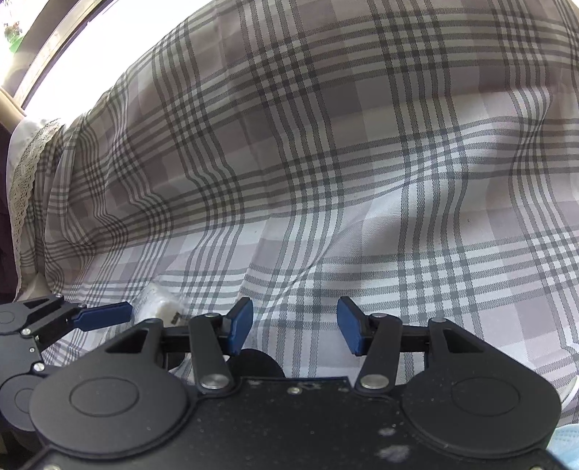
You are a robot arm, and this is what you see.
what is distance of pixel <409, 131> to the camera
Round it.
18 centimeters

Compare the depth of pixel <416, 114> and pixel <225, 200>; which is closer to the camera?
Pixel <416, 114>

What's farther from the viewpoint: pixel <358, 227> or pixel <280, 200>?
Pixel <280, 200>

